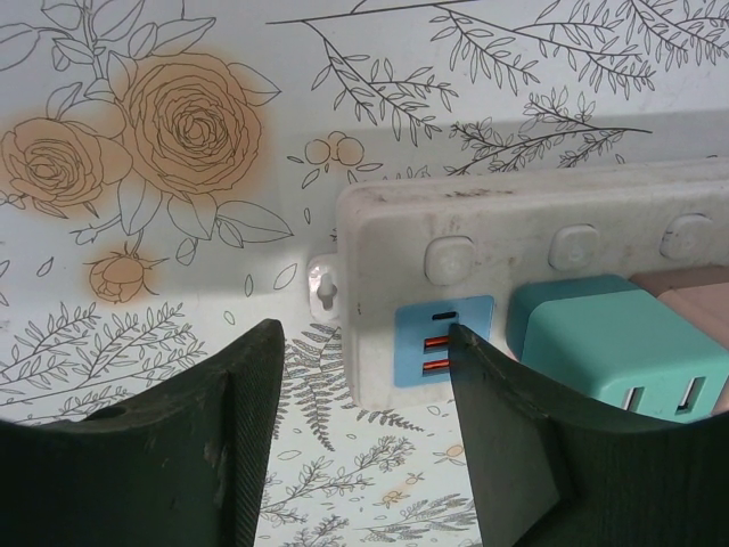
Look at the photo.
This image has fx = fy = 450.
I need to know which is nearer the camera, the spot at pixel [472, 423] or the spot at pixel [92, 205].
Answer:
the spot at pixel [472, 423]
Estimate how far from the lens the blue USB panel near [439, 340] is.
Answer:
about 15 cm
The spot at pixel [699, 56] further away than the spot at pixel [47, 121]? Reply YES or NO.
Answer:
YES
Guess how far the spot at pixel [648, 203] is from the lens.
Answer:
about 14 cm
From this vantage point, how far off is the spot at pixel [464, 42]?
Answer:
about 14 cm
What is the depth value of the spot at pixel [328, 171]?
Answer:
about 15 cm
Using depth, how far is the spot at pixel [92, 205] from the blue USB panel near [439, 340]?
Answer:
about 12 cm
